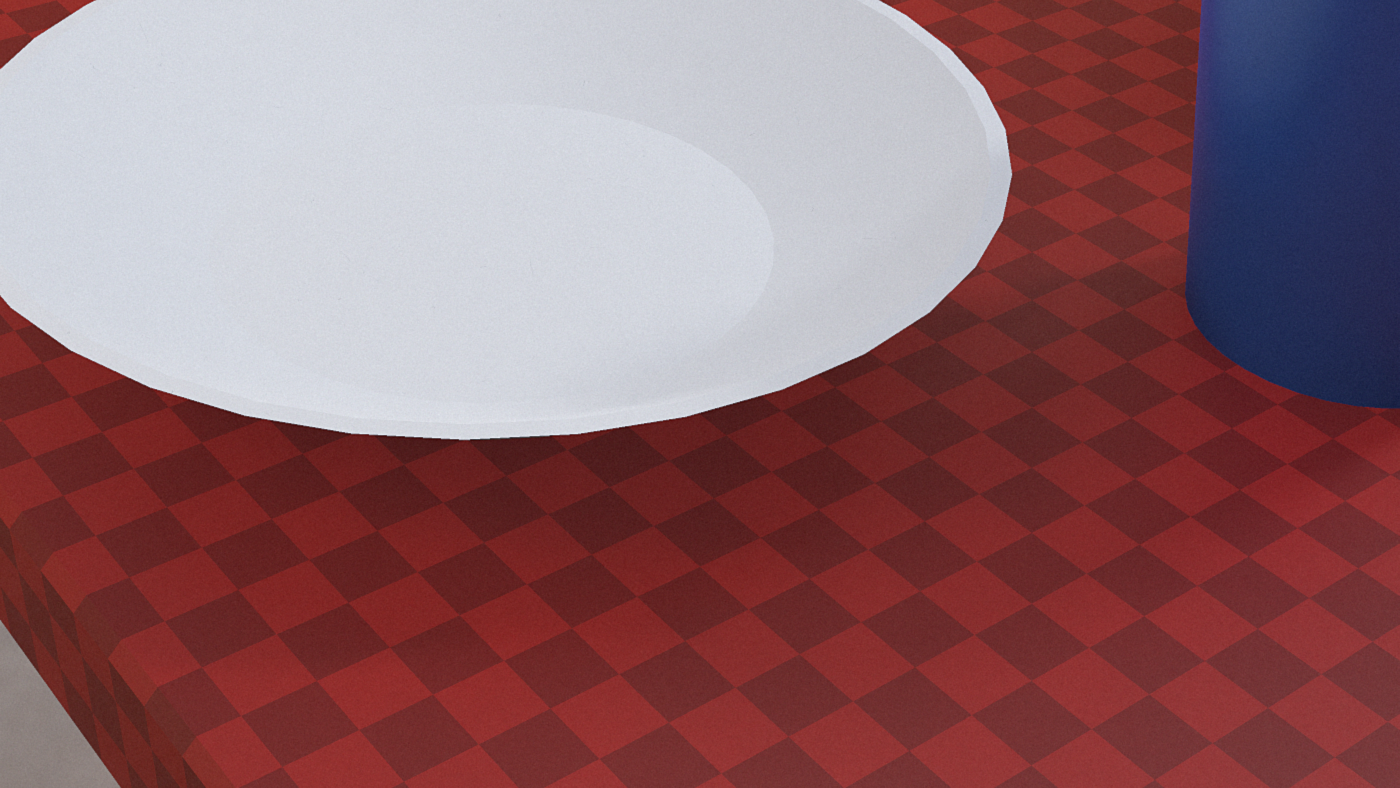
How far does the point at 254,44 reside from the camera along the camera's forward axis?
345mm

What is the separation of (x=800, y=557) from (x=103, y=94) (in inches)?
5.44

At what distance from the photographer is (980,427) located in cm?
28.9

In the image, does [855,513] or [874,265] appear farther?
[874,265]

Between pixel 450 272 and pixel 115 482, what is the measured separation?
6.2 centimetres

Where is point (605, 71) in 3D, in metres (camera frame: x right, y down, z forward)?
(-0.016, -0.055, 0.354)

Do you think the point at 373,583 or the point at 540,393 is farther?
the point at 540,393

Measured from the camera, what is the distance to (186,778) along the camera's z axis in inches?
9.38

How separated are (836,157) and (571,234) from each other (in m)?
0.044

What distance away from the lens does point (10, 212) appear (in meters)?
0.288

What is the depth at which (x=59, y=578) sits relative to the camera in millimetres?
259

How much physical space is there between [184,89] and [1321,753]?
20.3 cm

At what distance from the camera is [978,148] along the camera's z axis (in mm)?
307

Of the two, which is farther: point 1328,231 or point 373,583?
point 1328,231

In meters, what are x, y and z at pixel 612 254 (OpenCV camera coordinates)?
(-0.013, -0.021, 0.315)

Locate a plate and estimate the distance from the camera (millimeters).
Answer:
(488, 202), 326 millimeters

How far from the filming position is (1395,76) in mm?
260

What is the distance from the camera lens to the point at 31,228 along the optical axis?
28.8cm
